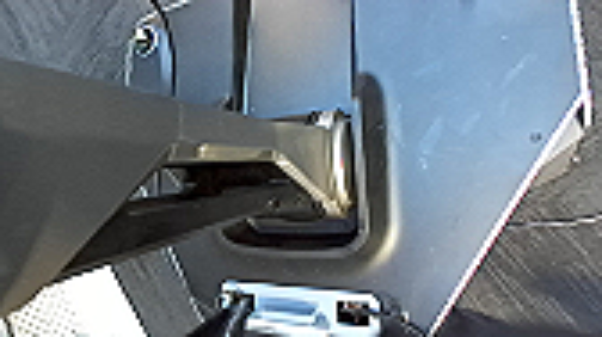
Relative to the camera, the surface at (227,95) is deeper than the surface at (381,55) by 3.6 in.
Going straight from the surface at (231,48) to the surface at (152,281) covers 28.8 in.
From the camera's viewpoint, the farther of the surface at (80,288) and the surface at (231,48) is the surface at (80,288).
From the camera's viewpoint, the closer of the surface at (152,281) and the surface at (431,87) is the surface at (431,87).
